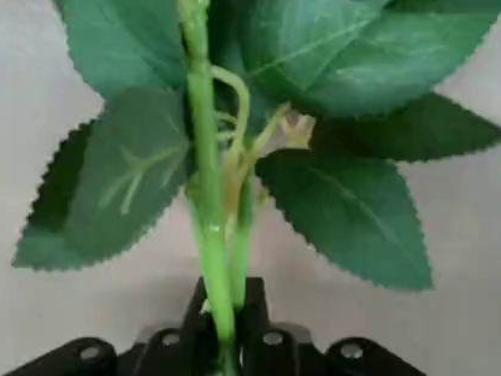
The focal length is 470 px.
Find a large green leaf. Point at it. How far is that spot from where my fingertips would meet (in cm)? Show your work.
Where the fingertips would meet: at (233, 303), depth ≈ 15.6 cm
Large green leaf: at (431, 129), depth ≈ 12.3 cm
Forward = object depth - fingertip depth = 12.3 - 15.6 = -3.3 cm
Right of the fingertips ≈ 5.4 cm
Down from the fingertips ≈ -5.6 cm
Distance = sqrt(forward^2 + right^2 + down^2) = sqrt((-3.3)^2 + 5.4^2 + (-5.6)^2) = 8.5 cm
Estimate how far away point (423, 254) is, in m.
0.105
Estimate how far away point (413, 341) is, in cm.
17.9
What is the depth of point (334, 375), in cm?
10.0
